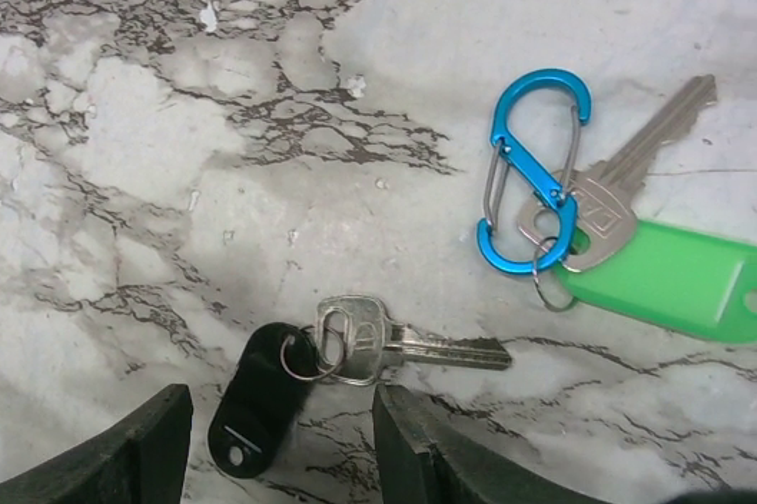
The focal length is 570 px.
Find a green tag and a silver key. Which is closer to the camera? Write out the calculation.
Green tag: at (694, 284), depth ≈ 12.6 cm
Silver key: at (379, 344), depth ≈ 15.4 cm
Compare the depths: 12.6 < 15.4
Answer: green tag
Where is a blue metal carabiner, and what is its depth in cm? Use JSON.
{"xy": [510, 151], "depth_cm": 14.0}
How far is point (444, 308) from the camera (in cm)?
14.9
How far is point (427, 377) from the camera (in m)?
0.15
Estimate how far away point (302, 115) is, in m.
0.16
